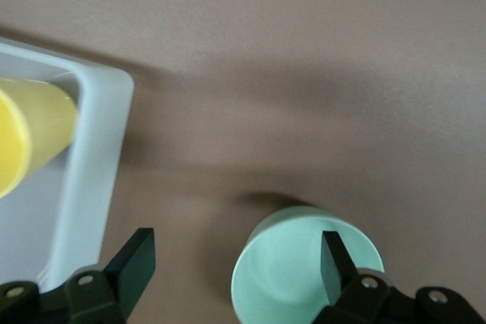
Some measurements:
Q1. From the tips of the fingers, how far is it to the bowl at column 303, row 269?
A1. around 0.156 m

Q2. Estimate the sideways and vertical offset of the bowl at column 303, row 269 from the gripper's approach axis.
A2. right: 0.050 m / down: 0.077 m

